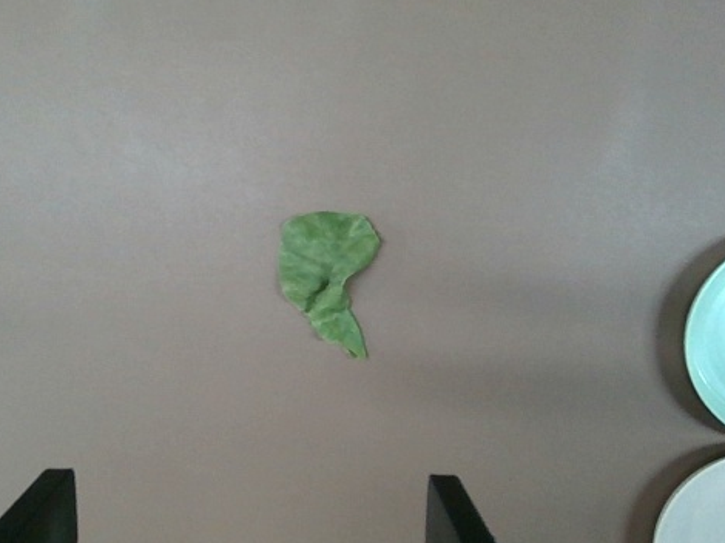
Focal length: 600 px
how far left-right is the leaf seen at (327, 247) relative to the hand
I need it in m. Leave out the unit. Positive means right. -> +0.045
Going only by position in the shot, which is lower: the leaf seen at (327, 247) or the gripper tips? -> the gripper tips
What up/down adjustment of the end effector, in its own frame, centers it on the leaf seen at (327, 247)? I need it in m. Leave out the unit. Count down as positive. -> -0.056
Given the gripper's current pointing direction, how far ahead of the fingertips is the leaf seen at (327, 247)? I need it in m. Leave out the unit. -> 0.406
